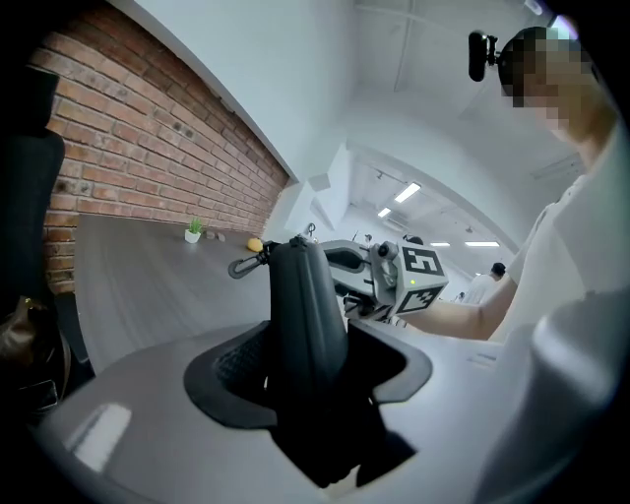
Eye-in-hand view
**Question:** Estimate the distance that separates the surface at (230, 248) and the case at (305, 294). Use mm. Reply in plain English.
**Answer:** Straight-line distance, the surface at (230, 248) to the case at (305, 294): 778 mm.

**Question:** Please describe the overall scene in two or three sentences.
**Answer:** The scene is a bright indoor room with white walls and ceiling, strip lights, and a red brick wall beside a long grey table. A person in a white top, wearing a head-mounted device, stands on the right, and another person is visible in the background. A dark, elongated case is in the centre, and a small potted plant rests on the table.

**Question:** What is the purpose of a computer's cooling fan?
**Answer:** It moves air through the computer to carry heat away from its components.

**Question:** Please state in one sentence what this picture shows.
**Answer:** A gripper's wide-angle camera shows a dark, elongated case with a clip attached, above a grey table, while a person in a white top handles a second device bearing black-and-white square markers.

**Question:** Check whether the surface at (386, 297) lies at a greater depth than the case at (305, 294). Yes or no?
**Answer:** Yes.

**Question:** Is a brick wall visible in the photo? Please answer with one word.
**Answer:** Yes

